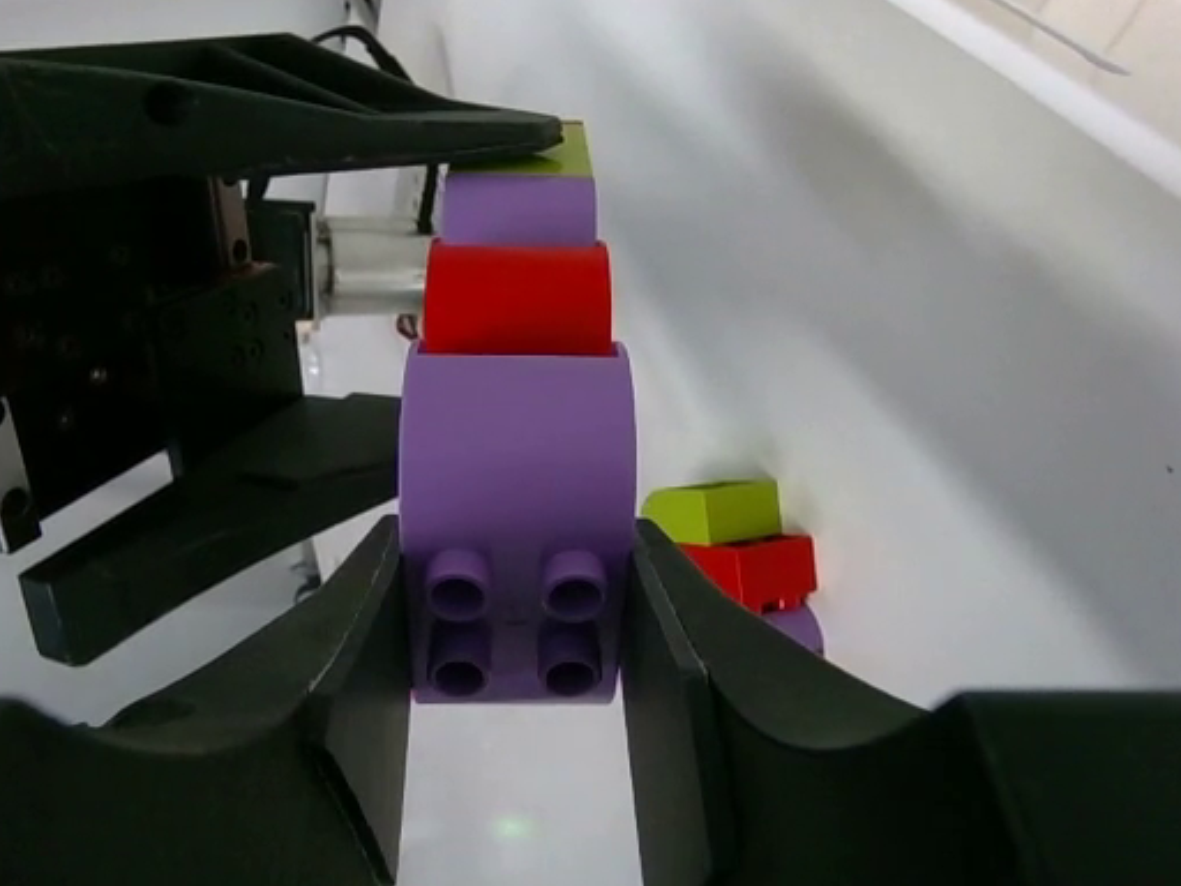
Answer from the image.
Prompt: For my lab report, what is the width of the purple brick at pixel (515, 441)? (in cm) No need to be exact.
Response: 3 cm

Prompt: Please, the length of the purple brick at pixel (515, 441)? (in cm) No need to be exact.
Response: 5 cm

